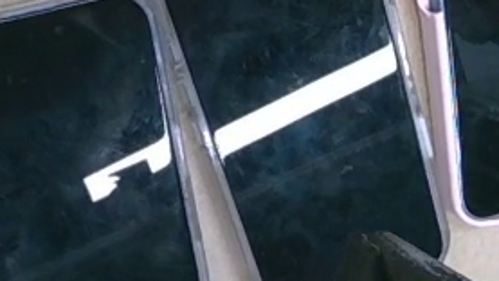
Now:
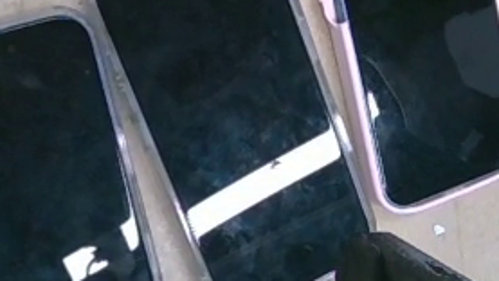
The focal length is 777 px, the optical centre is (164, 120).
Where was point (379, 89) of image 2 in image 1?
[469, 90]
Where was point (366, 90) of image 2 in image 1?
[456, 90]
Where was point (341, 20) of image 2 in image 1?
[435, 9]
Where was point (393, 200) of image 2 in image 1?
[471, 211]
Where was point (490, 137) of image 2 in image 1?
out of view
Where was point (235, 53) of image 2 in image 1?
[312, 42]
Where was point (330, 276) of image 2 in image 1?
out of view
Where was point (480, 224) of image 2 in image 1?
out of view
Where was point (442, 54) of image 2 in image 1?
out of view
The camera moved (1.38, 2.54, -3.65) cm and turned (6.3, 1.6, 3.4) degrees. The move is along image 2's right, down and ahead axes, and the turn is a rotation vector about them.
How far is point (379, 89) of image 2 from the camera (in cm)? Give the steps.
Same point in image 1: (469, 90)
Lens distortion: small
With the camera's turn undone = (469, 90) rotated by (-6.3, -1.6, -3.4) degrees = (445, 158)
Disparity in y = 158 - 89 = 69 px
Pixels from centre = 158 - 120 = 38 px
Depth = (focal length * move down - pixels from centre * move ahead) / disparity = (777 * 2.54 - 38 * (-3.65)) / 69 = (1973.58 - (-138.7)) / 69 = 2112.28 / 69 = 30.6 cm
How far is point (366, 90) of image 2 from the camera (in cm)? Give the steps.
Same point in image 1: (456, 90)
Lens distortion: small
With the camera's turn undone = (456, 90) rotated by (-6.3, -1.6, -3.4) degrees = (432, 159)
Disparity in y = 159 - 90 = 69 px
Pixels from centre = 159 - 120 = 39 px
Depth = (focal length * move down - pixels from centre * move ahead) / disparity = (777 * 2.54 - 39 * (-3.65)) / 69 = (1973.58 - (-142.35)) / 69 = 2115.93 / 69 = 30.7 cm
